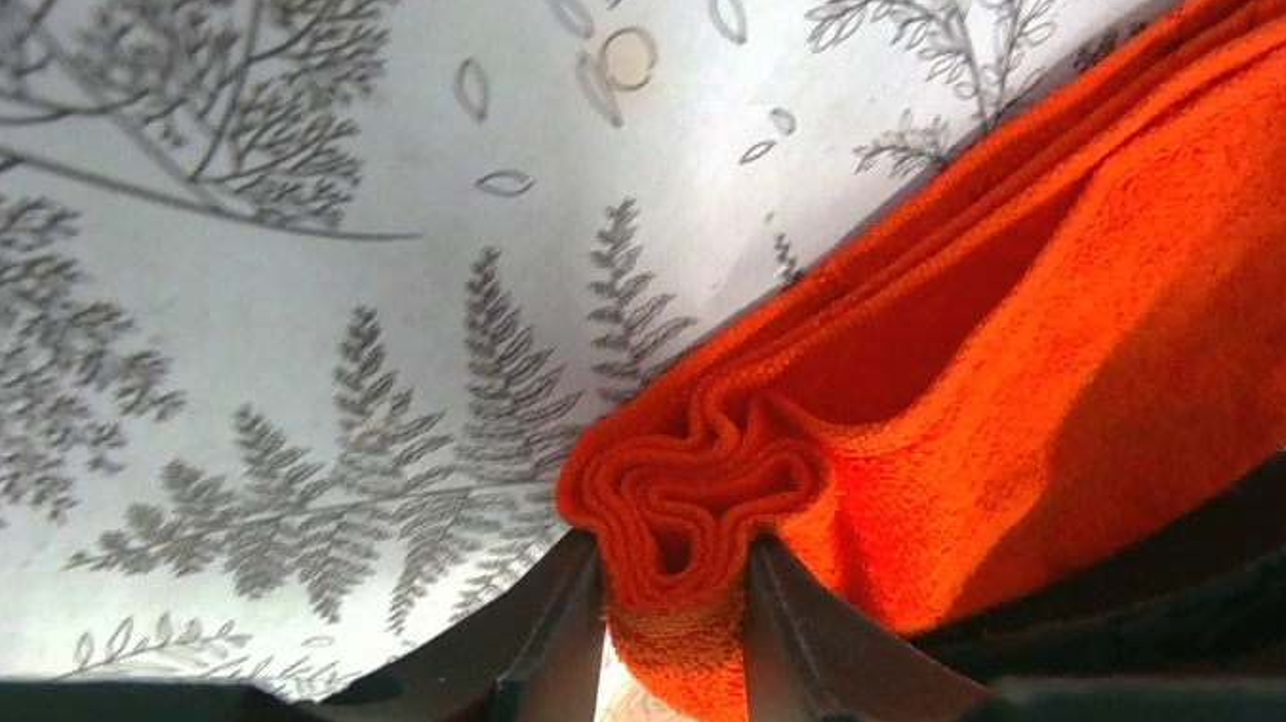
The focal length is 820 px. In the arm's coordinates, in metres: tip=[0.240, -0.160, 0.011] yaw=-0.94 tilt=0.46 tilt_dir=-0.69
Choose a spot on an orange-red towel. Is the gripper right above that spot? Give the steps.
Orange-red towel: at (1123, 305)
Going straight down, the gripper lands at: (671, 535)
Gap right in the image ≈ 0.092 m
Gap up in the image ≈ 0.027 m
Image right, in the arm's axes = (cos(yaw), sin(yaw)) = (cos(-0.94), sin(-0.94)) = (0.590, -0.808)
Image up, in the arm's axes = (-sin(yaw), cos(yaw)) = (0.808, 0.590)
Move = gap right × image right + gap up × image up = 0.092 × (0.590, -0.808) + 0.027 × (0.808, 0.590) = (0.076, -0.058) m
New position = tip + move = (0.240, -0.160) + (0.076, -0.058) = (0.316, -0.218) m
Length of the move = √(0.076² + (-0.058)²) = 0.096 m
Lined up (within 0.02 m)? 0.096 ≥ 0.02, so no
